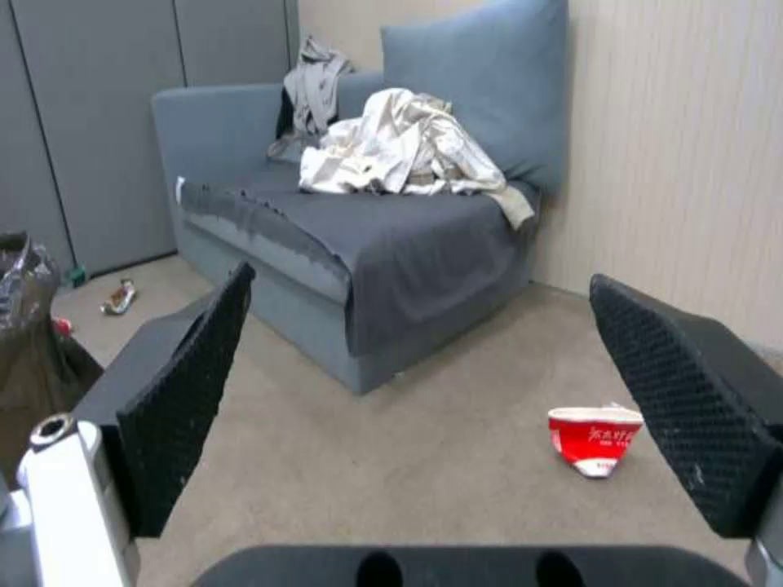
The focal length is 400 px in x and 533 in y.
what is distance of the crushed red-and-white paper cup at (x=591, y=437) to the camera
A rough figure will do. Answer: 0.67m
